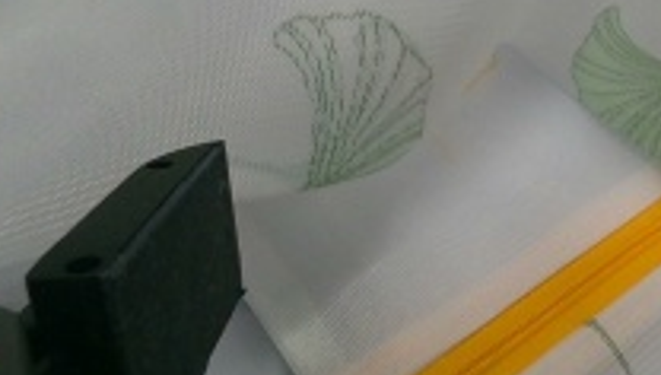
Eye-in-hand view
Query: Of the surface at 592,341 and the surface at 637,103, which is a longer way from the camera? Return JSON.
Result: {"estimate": "surface at 637,103"}
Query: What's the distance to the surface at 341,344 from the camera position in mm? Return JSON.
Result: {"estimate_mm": 138}
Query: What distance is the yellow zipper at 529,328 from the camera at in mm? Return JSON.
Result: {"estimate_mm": 140}
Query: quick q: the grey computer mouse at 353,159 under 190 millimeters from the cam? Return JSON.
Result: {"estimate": null}
